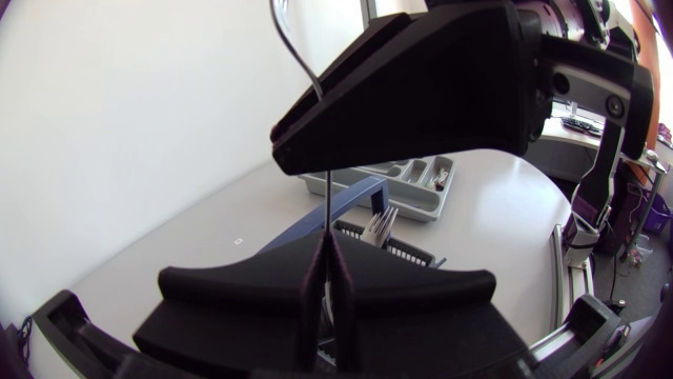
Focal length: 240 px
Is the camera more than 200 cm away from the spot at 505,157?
Nope.
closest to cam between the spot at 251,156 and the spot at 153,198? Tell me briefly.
Should be the spot at 153,198.
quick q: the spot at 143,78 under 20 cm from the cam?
Nope.
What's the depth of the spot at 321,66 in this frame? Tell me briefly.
99.0 cm.
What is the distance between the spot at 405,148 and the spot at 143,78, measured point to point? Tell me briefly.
Around 68.3 cm.
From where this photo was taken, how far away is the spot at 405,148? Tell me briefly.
About 6.7 cm from the camera.
